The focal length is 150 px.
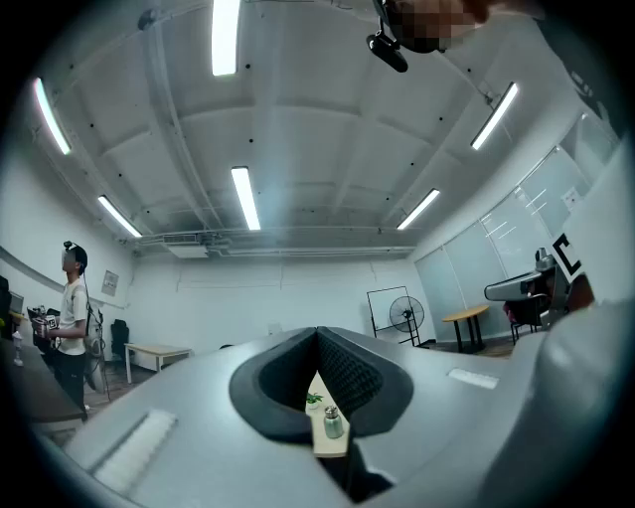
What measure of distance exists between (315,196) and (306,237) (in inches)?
44.65

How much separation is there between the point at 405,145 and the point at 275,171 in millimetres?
2428

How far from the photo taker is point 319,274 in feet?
11.74

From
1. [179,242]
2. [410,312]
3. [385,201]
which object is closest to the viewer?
[179,242]

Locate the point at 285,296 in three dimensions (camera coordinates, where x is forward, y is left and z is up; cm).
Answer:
(317.0, 69.5, -93.8)

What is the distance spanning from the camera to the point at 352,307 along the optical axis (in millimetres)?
3337

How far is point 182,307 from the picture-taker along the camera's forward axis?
8.298 ft

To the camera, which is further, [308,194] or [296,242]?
[296,242]

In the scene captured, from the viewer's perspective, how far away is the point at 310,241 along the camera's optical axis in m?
3.87

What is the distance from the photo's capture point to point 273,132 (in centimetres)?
179.8

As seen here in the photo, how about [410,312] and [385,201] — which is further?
[385,201]

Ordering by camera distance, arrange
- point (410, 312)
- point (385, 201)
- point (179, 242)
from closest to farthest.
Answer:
point (179, 242) → point (410, 312) → point (385, 201)

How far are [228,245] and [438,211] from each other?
5038mm

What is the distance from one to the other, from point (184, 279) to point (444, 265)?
6.26 meters

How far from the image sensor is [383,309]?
314.9 cm

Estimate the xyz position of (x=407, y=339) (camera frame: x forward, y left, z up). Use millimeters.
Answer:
(3017, -2187, -2075)

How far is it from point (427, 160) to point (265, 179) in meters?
3.08

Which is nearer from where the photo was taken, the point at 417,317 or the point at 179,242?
the point at 179,242

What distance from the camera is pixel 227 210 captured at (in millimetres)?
2902

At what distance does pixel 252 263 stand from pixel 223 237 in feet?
3.00

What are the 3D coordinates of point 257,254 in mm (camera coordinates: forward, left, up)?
(3062, 1269, -22)

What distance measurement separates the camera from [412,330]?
9.373 feet

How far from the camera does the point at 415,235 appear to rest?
3.95 meters
